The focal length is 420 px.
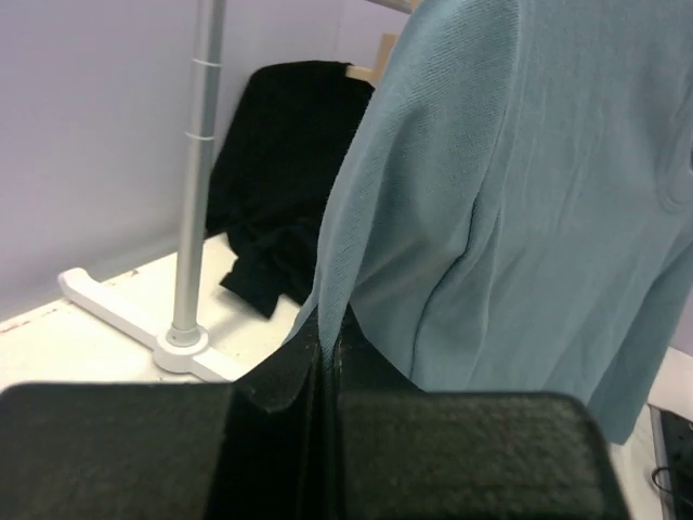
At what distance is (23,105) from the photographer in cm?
43.4

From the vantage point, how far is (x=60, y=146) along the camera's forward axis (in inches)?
18.93

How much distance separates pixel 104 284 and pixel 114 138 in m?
0.191

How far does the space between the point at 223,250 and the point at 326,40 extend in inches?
18.38

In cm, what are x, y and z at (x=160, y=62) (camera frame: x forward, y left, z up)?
(54.5, 25.1, 26.2)

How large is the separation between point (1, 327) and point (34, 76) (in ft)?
0.890

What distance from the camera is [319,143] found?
666 mm

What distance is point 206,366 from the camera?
1.495 ft

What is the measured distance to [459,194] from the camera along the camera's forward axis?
15.3 centimetres

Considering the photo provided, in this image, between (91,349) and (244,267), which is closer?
(91,349)

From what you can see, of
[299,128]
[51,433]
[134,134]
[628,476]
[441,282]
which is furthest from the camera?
[299,128]

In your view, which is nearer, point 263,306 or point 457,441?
point 457,441

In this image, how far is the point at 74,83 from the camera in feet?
1.530

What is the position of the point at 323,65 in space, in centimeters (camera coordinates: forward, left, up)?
(62.6, 4.5, 29.5)

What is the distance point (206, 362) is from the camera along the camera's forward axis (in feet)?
1.511

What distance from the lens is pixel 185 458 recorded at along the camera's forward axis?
3.5 centimetres

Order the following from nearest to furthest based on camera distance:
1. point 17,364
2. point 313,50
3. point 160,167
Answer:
point 17,364
point 160,167
point 313,50

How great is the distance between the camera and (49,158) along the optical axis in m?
0.476

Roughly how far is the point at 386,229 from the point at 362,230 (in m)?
0.028

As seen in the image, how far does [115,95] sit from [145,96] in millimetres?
42

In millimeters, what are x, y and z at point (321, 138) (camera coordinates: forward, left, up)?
(662, 51, 196)

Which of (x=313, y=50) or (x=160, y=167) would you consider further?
(x=313, y=50)

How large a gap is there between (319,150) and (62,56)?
13.52 inches
